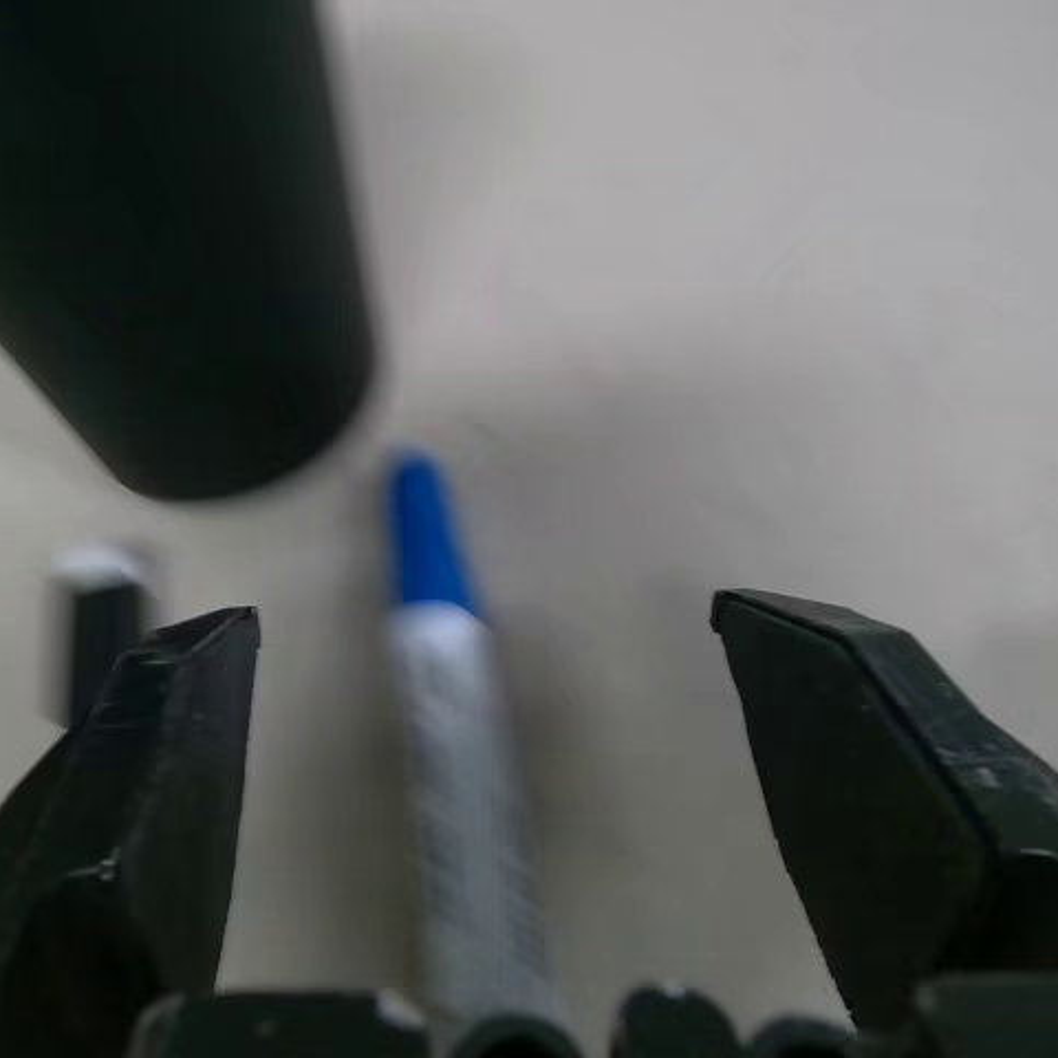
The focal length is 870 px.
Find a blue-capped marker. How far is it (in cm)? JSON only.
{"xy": [483, 946], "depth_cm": 11.2}
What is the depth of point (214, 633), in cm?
8.9
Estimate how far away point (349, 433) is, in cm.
16.7
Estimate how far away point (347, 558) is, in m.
0.153
